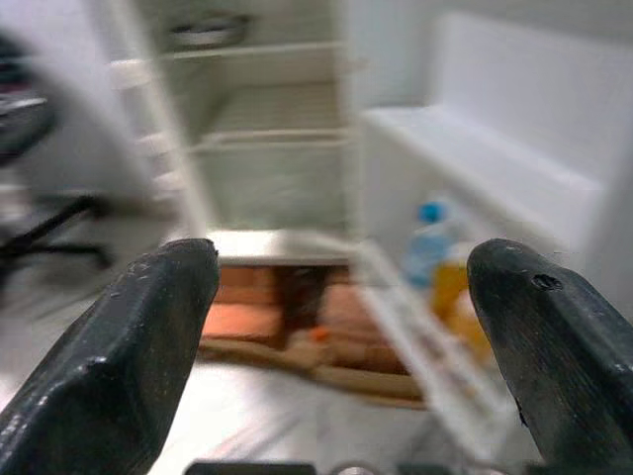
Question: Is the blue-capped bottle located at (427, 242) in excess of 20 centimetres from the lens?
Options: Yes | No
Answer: Yes

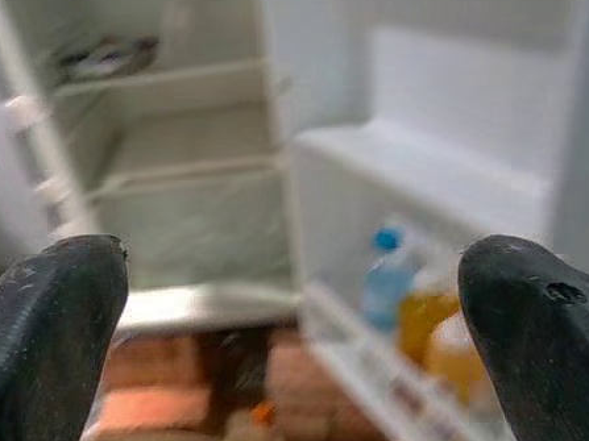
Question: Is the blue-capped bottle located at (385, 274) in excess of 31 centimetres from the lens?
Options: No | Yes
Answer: Yes

